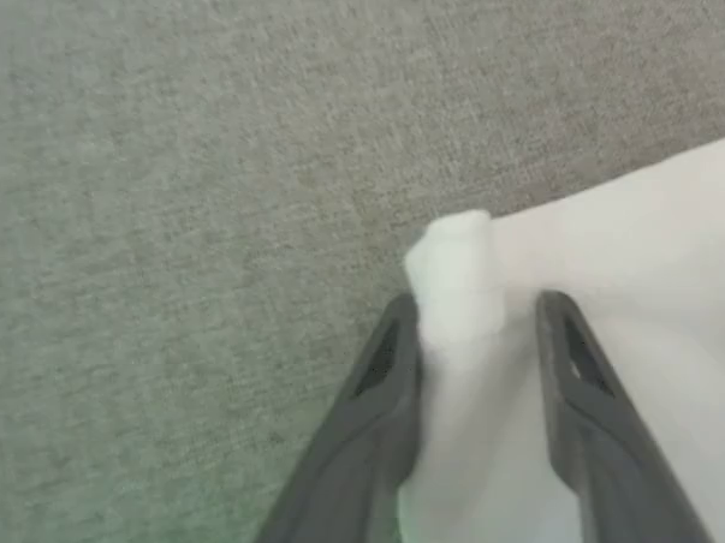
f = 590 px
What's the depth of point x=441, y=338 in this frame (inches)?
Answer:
4 in, roughly.
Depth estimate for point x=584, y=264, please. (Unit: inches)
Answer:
Depth: 4 in.
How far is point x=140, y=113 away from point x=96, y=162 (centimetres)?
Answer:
Approximately 1 cm.
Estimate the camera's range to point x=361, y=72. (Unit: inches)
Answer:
Approximately 5 in.
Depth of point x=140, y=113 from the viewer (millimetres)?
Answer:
I'd estimate 118 mm.
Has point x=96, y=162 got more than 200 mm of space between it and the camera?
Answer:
no
